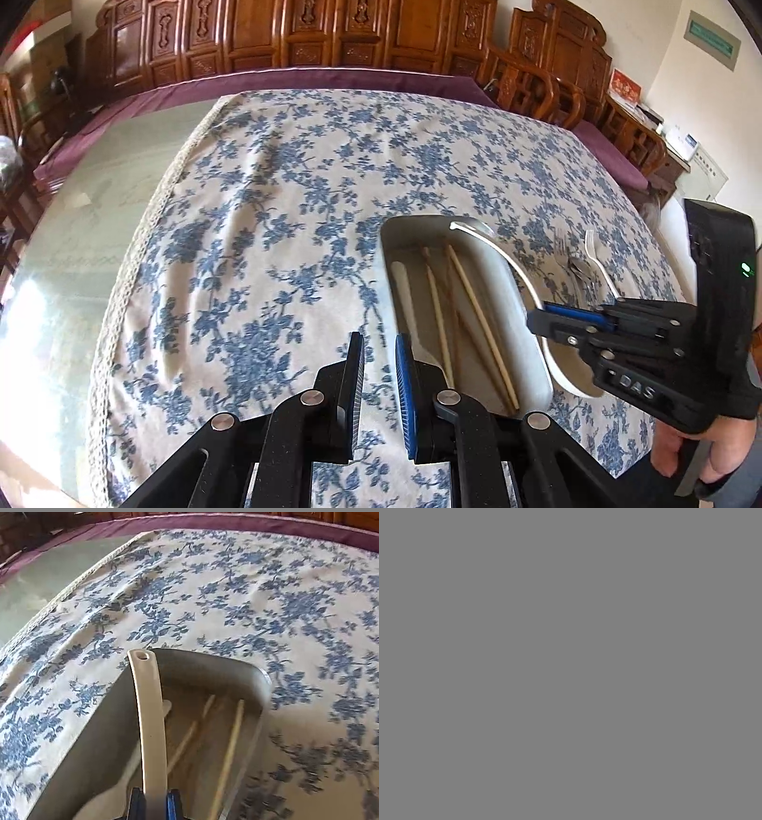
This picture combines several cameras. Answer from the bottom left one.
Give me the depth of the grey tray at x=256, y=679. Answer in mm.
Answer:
228mm.
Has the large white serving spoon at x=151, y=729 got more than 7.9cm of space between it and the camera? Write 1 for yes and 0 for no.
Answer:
1
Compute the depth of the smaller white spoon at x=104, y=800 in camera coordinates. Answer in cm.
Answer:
Roughly 21cm.
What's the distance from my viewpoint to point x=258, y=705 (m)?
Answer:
I'd say 0.25m.
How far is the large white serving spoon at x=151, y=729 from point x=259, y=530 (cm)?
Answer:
approx 99cm
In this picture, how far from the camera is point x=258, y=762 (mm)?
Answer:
Around 224mm.
